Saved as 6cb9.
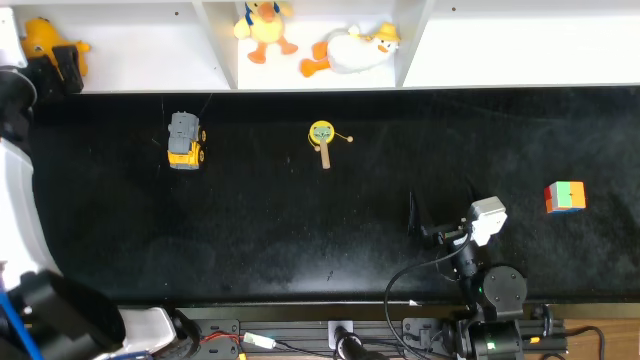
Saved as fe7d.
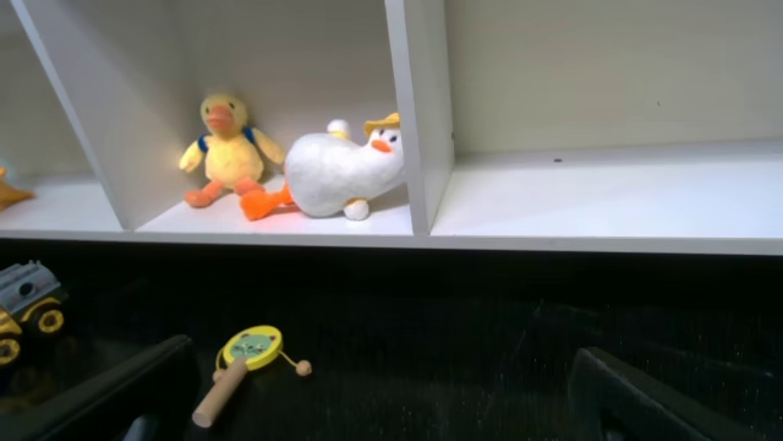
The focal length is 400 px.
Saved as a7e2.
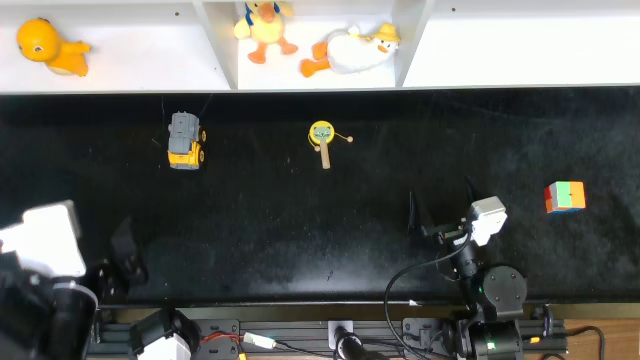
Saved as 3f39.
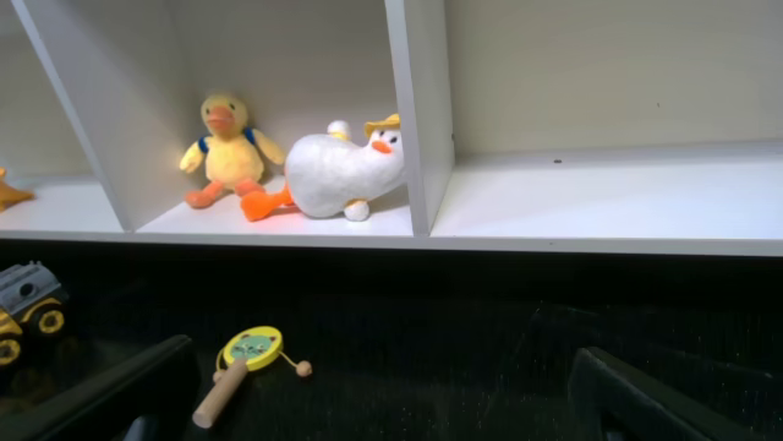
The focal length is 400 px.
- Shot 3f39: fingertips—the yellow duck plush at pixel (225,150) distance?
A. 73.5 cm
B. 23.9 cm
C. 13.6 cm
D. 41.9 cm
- D
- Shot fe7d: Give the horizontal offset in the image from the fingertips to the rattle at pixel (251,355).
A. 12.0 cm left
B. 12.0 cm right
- A
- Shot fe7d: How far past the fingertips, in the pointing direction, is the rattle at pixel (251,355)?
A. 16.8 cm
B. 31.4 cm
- A
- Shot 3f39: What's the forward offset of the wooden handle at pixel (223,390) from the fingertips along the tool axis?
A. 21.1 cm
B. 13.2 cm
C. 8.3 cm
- B
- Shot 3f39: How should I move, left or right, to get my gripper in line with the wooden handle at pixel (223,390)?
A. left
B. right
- A
